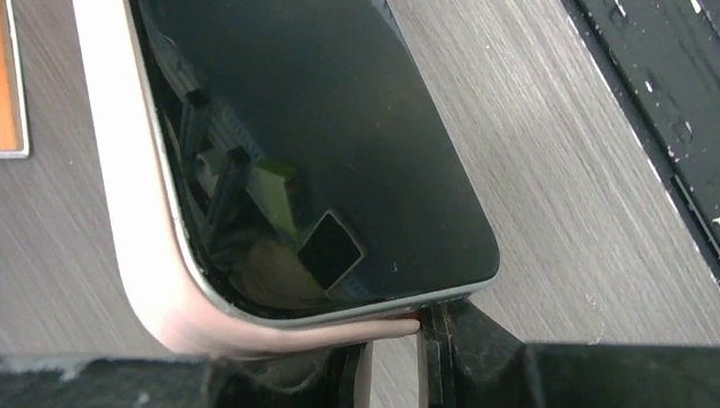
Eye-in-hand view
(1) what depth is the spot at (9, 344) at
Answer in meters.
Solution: I'd say 0.55 m.
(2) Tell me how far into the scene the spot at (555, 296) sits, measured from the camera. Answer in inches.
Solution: About 14 in.
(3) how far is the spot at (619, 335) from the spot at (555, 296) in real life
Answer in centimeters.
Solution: It comes to 6 cm.
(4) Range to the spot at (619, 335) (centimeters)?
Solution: Maybe 35 cm.
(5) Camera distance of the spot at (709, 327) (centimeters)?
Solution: About 33 cm from the camera.
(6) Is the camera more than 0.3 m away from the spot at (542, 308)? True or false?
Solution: true
